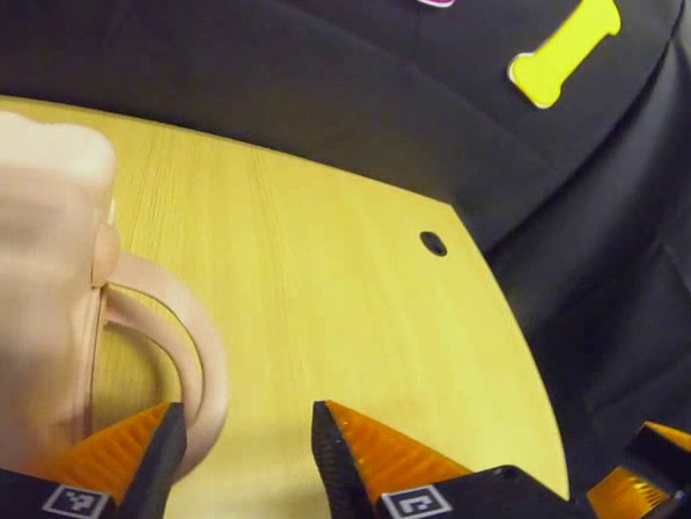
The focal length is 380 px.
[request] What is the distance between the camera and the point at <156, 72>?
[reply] about 31.1 centimetres
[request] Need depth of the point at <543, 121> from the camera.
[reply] about 44.9 centimetres
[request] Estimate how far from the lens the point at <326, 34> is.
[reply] about 31.9 centimetres
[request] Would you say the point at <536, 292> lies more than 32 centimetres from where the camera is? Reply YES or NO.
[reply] YES
